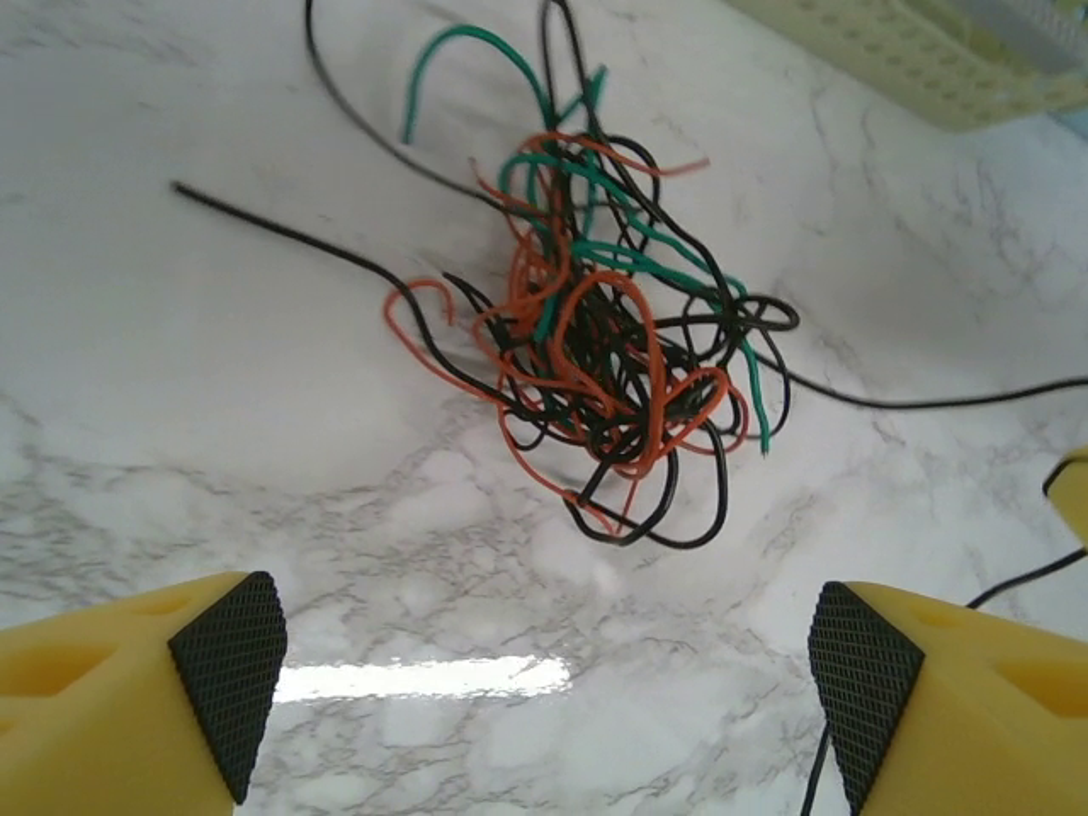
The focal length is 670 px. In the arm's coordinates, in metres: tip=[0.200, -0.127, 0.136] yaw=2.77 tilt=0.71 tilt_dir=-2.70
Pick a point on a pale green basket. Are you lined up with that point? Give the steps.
Pale green basket: pixel (920, 51)
Where the gripper would land if lowered vertically: (341, 496)
Offset right in the image ≈ 0.228 m
Offset up in the image ≈ 0.179 m
Image right, in the arm's axes = (cos(yaw), sin(yaw)) = (cos(2.77), sin(2.77)) = (-0.932, 0.363)
Image up, in the arm's axes = (-sin(yaw), cos(yaw)) = (-0.363, -0.932)
Move = offset right × image right + offset up × image up = 0.228 × (-0.932, 0.363) + 0.179 × (-0.363, -0.932) = (-0.277, -0.084) m
New position = tip + move = (0.200, -0.127) + (-0.277, -0.084) = (-0.077, -0.211) m
Length of the move = √((-0.277)² + (-0.084)²) = 0.289 m
Lined up (within 0.02 m)? 0.289 ≥ 0.02, so no
